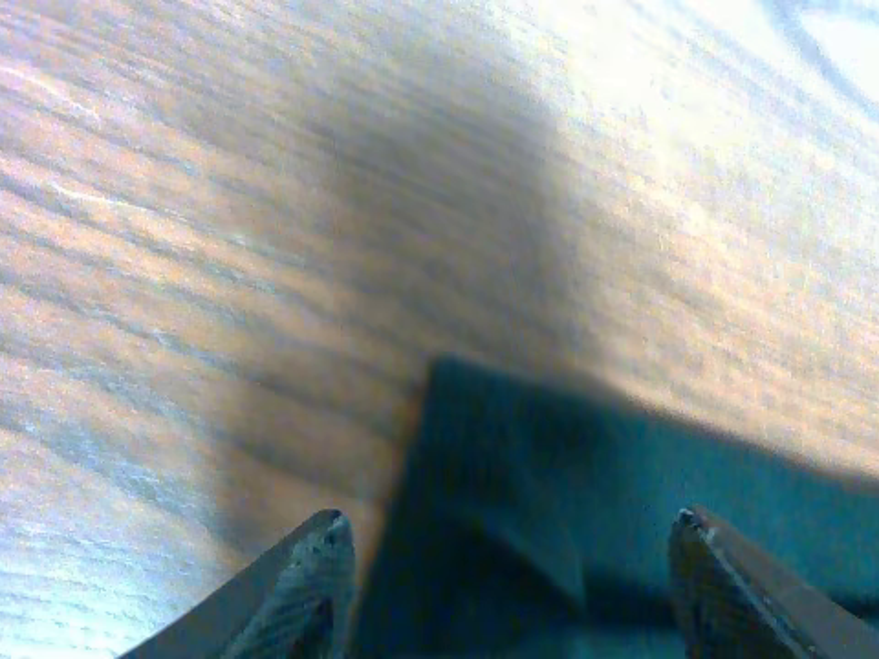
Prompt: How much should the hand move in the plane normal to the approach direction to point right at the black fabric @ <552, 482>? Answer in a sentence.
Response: The gripper should go 0.4 inches to the right and 1.5 inches down.

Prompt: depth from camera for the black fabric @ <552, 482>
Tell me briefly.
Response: That's 6.5 inches.

